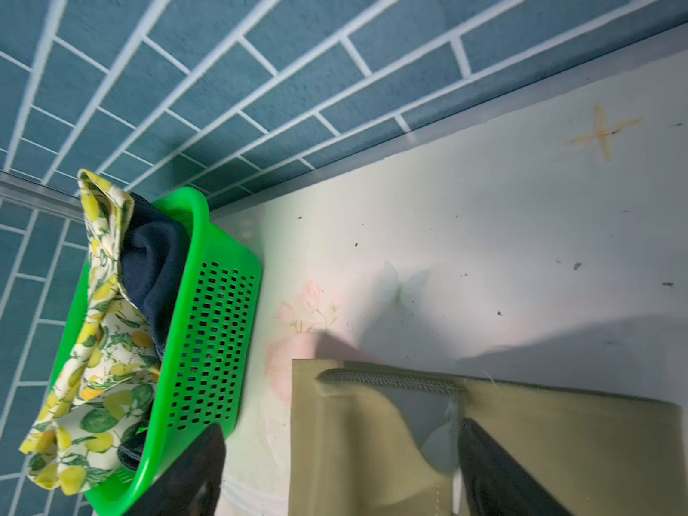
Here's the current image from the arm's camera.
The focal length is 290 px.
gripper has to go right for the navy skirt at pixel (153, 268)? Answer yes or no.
No

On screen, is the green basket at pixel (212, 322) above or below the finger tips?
Above

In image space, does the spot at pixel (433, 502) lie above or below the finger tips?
Below

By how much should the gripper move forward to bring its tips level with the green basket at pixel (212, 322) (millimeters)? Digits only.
150

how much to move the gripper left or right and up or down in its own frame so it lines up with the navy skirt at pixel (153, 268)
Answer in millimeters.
left 163, down 31

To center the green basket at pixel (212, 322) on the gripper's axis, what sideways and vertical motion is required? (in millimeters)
left 111, down 72

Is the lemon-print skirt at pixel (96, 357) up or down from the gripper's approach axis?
down

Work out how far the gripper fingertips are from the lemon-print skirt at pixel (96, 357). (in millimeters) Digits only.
297

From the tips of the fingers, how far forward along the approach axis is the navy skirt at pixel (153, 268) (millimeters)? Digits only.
168

